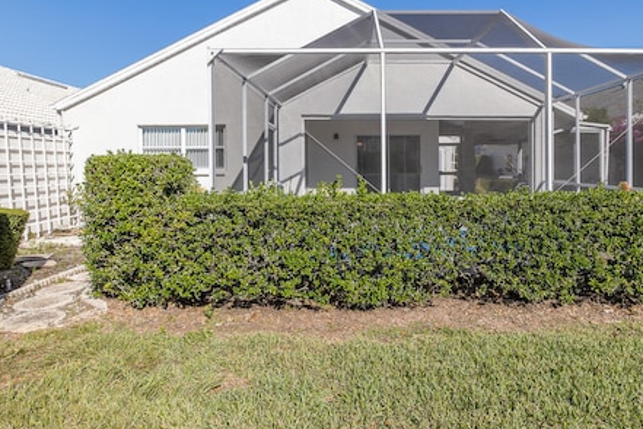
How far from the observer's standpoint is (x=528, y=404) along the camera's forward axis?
2438 mm

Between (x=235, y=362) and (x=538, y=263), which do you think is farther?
(x=538, y=263)

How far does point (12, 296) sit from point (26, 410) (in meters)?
2.89

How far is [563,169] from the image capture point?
26.6 feet

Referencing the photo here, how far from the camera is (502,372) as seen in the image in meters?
2.81

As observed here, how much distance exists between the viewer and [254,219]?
408 cm

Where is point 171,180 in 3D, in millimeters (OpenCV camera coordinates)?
(-1484, -367, 4380)

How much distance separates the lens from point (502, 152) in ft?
35.8

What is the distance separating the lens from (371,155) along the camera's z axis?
1169 centimetres

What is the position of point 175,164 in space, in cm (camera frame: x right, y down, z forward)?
(-149, -54, 449)

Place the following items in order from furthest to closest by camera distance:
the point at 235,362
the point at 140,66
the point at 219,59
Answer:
the point at 140,66 > the point at 219,59 > the point at 235,362

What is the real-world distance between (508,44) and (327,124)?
5.64 m

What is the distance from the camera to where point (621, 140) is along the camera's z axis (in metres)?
6.60

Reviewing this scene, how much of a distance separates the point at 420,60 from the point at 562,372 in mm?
7619

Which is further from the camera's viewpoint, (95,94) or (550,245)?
(95,94)

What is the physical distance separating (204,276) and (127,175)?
4.06 ft

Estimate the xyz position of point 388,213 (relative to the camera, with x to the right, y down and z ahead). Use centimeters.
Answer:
(66, -2, 398)

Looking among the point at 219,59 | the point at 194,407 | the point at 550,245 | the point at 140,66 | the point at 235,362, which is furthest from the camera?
the point at 140,66

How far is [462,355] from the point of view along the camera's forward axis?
3090 millimetres

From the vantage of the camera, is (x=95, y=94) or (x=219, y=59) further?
(x=95, y=94)

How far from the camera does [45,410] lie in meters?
2.81

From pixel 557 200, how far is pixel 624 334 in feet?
4.20

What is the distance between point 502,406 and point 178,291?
9.95 feet
